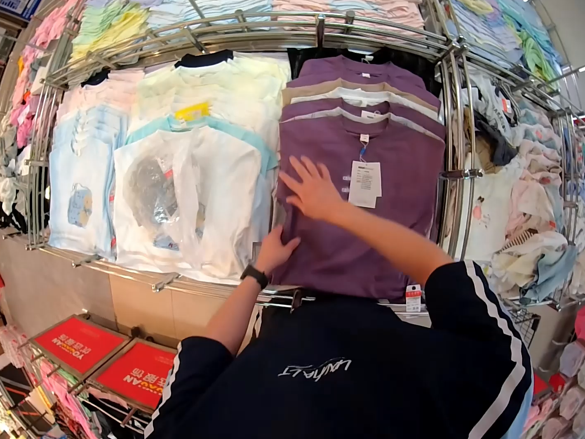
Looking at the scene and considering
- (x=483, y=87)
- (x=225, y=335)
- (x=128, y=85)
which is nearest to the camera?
(x=225, y=335)

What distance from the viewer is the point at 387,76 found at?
611mm

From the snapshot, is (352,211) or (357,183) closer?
(352,211)

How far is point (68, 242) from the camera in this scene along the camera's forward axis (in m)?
0.741

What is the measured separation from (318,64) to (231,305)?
2.139 feet

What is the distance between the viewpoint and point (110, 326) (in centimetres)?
162.7

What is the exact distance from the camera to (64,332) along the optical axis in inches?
47.60

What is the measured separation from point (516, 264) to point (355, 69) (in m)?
0.792

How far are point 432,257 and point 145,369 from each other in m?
1.644

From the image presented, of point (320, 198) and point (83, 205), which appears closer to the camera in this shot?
point (320, 198)

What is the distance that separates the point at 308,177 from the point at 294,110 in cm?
20.6

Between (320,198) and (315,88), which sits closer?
(320,198)

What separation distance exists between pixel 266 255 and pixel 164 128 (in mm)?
475

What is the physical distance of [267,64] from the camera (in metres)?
0.650

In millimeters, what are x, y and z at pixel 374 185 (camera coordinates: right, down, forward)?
(216, -88, 634)

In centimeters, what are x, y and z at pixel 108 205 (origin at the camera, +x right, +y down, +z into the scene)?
(-60.8, -5.0, 67.8)

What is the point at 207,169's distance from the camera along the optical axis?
2.108 feet

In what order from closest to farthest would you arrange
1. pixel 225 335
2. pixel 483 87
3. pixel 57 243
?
pixel 225 335, pixel 483 87, pixel 57 243

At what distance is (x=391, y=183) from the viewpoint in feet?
2.043

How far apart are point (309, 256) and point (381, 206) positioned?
22.9cm

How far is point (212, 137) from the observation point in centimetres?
63.0

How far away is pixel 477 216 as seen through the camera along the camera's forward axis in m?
0.634

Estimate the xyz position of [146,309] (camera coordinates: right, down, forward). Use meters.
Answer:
(-1.094, 0.677, 1.589)
